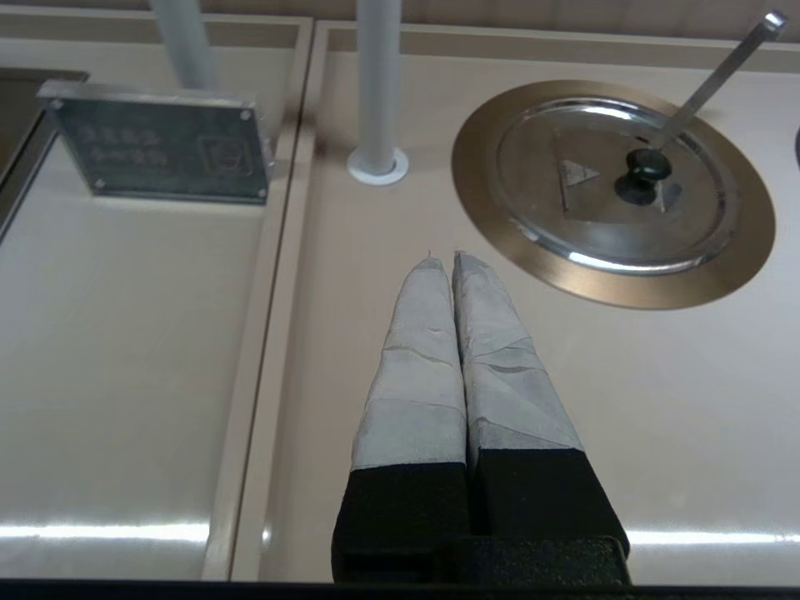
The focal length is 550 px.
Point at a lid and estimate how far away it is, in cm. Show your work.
Pixel: (550, 138)
Edge pixels: (458, 139), (768, 250)
Span in the image = √((768 − 458)² + (250 − 139)²) = 329 px
True span ≈ 30.0 cm
Depth = focal length × true span ÷ span in the image = 550 × 30.0 ÷ 329 = 50.2 cm
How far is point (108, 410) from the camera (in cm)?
37.1
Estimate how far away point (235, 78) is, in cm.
58.8
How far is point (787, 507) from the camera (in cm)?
35.0
